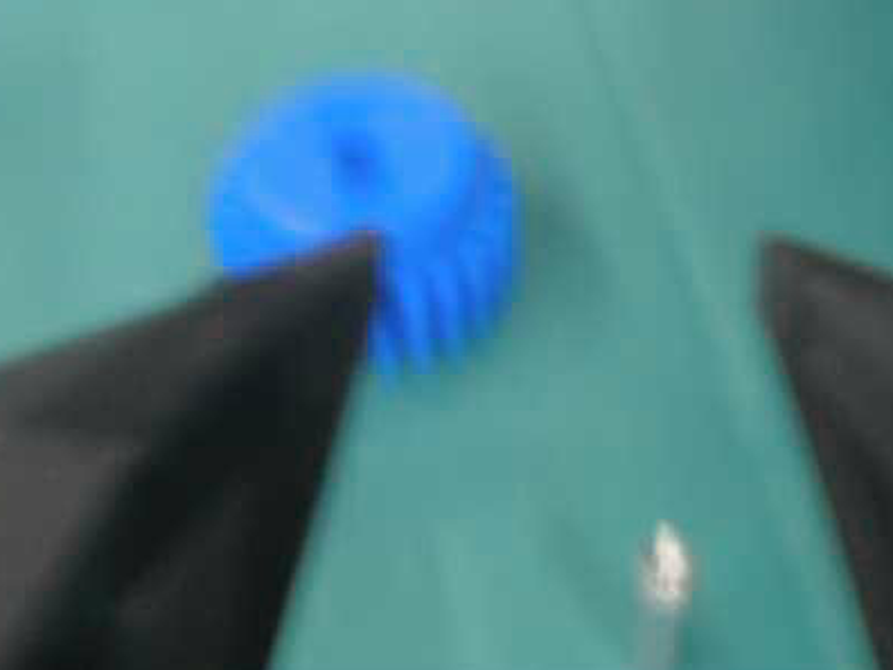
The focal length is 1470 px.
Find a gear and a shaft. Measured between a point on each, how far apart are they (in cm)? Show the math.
Gear: pixel (364, 206), depth ≈ 35.6 cm
Shaft: pixel (664, 567), depth ≈ 31.4 cm
Offset across the image ≈ 10.5 cm
Depth offset = 35.6 − 31.4 = 4.2 cm
Distance = √(offset across the image² + depth offset²) = √(10.5² + 4.2²) = 11.3 cm
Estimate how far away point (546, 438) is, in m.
0.361
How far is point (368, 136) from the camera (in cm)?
37.3
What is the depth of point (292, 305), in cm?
12.4
